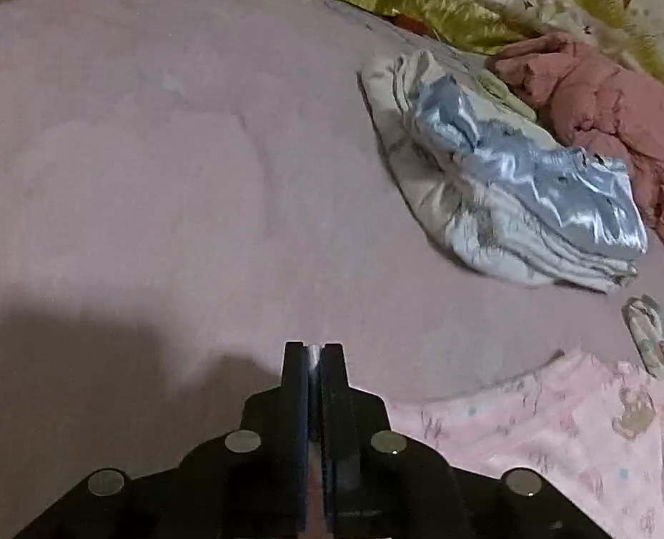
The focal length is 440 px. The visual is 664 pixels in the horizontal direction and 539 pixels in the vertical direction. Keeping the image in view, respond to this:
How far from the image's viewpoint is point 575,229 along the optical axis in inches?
12.71

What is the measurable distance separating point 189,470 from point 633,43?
1.45 metres

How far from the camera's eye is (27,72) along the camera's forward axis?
23.2 cm

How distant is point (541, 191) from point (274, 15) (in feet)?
1.58

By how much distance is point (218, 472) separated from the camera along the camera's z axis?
0.225 ft

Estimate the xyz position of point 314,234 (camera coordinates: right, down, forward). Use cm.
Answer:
(-1.0, -2.0, 25.6)

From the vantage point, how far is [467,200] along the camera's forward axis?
0.992ft

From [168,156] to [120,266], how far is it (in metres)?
0.09

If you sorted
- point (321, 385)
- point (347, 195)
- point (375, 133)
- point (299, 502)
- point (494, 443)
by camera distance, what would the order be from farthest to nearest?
point (375, 133) > point (347, 195) > point (494, 443) > point (321, 385) > point (299, 502)

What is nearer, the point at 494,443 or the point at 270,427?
the point at 270,427

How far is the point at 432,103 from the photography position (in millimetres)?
323

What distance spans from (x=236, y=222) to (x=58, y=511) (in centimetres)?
19.0

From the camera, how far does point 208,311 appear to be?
0.18 metres

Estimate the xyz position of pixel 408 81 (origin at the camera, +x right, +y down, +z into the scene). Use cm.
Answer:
(9.1, -21.7, 47.2)

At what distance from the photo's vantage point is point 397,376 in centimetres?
21.1

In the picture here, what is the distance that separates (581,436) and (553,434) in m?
0.03

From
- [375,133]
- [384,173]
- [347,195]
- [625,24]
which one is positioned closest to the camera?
[347,195]

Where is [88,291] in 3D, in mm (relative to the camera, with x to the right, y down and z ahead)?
(-99, 10, 160)

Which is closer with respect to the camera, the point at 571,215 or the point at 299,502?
the point at 299,502

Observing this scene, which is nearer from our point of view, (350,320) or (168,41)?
(350,320)

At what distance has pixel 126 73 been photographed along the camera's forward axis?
287 millimetres

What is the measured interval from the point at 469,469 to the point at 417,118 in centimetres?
25.7

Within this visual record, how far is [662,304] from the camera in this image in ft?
1.70
